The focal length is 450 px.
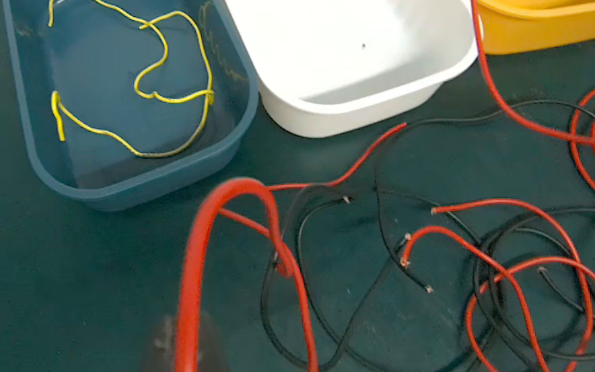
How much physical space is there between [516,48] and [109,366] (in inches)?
14.91

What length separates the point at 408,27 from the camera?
0.41m

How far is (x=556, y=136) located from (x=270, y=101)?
0.706 feet

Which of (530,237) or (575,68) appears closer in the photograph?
(530,237)

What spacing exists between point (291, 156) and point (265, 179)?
2.7cm

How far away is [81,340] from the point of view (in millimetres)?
304

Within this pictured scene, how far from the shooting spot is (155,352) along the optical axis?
0.09 metres

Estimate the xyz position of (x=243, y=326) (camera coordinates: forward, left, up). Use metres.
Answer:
(0.323, 0.039, -0.085)

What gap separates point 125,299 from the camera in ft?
1.04

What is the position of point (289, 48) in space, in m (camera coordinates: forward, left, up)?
(0.399, 0.008, 0.113)

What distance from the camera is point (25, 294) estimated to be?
1.004 feet

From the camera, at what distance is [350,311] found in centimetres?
33.7

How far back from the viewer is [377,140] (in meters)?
0.38

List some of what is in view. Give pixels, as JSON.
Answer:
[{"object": "red cable", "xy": [190, 260]}, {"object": "yellow cable", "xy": [172, 52]}]

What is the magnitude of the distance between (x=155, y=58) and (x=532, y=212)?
30.2cm

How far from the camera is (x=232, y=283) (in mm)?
331

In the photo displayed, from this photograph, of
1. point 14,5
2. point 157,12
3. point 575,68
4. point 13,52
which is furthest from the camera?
point 575,68

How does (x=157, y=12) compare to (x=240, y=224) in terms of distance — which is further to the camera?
(x=157, y=12)
